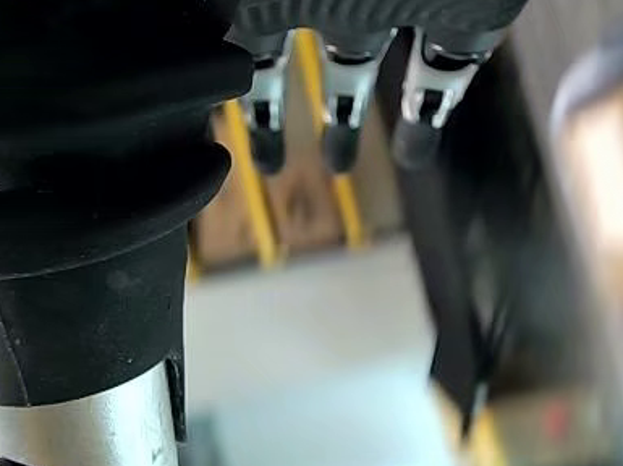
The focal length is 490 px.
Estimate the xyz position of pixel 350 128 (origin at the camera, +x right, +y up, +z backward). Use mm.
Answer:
(13, 36, -174)

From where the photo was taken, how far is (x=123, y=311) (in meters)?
0.070

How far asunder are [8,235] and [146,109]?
21mm

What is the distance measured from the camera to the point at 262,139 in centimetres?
17.7

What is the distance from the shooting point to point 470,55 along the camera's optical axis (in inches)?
5.21

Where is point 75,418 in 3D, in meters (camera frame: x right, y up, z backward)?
(-0.037, -0.029, -0.073)

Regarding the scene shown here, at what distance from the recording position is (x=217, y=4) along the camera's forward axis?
0.062m

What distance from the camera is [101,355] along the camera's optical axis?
2.78 inches

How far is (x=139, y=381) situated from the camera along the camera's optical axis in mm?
78

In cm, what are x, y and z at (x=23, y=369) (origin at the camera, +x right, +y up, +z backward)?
(-4.1, -2.0, -6.7)

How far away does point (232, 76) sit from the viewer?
0.214 ft

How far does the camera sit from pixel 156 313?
0.075 metres

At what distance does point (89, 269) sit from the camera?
6.3 cm

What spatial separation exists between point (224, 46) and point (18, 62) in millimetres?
26

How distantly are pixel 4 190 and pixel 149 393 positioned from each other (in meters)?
0.042
